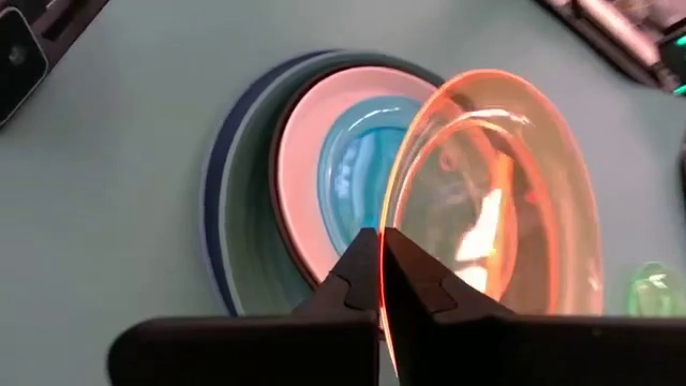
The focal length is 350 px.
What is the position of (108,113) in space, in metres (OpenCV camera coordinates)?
(-0.127, -0.044, 0.189)

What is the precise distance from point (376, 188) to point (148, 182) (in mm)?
132

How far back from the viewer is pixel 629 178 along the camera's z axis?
45.2 centimetres

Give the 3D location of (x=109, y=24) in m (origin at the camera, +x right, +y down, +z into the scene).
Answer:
(-0.136, -0.099, 0.203)

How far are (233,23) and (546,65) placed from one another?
1.261ft

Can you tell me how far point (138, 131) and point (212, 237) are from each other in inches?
2.86

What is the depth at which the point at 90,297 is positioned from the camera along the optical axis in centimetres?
16.2

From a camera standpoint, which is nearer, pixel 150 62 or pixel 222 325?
pixel 222 325

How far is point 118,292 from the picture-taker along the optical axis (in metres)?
0.17

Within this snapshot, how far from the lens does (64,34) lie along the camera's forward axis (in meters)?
0.19

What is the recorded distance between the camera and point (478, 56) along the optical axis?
371mm

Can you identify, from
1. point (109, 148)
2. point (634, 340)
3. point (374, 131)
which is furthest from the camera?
point (374, 131)

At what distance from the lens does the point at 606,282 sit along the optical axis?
361mm

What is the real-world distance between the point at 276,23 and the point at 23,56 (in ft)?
0.51

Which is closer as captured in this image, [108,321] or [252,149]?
[108,321]

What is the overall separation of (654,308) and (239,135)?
0.48 metres

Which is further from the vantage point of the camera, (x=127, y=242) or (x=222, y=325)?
(x=127, y=242)

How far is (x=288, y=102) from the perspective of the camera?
8.36 inches

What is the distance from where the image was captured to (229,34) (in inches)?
9.37

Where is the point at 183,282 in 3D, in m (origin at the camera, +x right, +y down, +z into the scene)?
(-0.083, 0.046, 0.182)

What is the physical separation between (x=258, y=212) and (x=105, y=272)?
78 mm

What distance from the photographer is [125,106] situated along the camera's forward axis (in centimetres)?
19.4

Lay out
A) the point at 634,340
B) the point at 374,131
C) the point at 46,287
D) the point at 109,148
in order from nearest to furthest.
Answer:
the point at 634,340, the point at 46,287, the point at 109,148, the point at 374,131
